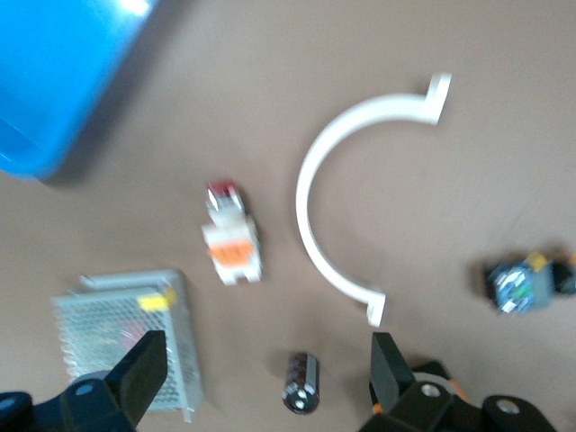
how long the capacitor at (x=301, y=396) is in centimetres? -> 5.3 cm
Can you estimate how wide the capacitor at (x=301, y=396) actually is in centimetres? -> 2.6 cm
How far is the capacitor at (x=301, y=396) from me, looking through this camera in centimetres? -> 27.3 cm
